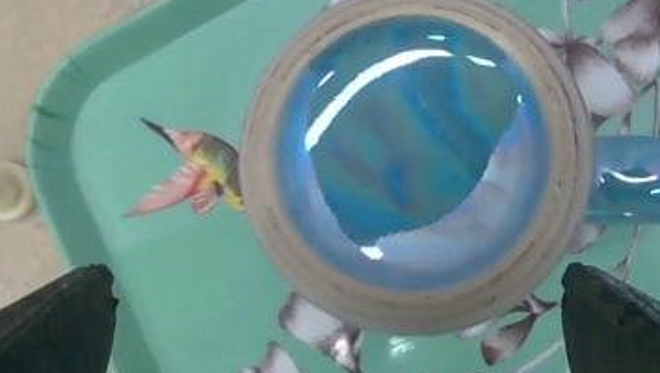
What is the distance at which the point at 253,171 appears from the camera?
189 millimetres

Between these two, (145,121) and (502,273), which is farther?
(145,121)

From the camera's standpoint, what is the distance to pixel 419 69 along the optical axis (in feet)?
0.60

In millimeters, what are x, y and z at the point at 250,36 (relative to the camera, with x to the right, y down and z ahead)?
(-31, -59, 318)

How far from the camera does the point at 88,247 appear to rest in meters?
0.32

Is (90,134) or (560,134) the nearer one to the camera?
(560,134)

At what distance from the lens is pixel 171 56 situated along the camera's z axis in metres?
0.32

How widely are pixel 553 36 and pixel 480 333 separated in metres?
0.11

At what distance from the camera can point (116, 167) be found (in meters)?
0.32

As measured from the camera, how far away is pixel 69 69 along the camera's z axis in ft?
1.04

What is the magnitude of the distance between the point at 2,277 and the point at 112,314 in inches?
7.99

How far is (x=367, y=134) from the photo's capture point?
0.604ft

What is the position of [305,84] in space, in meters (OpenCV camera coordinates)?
(-0.006, -0.024, 0.187)

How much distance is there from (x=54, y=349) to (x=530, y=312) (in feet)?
0.67

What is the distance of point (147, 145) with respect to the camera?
32.1 cm

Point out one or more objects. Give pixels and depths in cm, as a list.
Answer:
- green flowered tray (151, 286): 31.5 cm
- blue mug (417, 156): 18.3 cm

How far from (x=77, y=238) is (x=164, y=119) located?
0.188ft
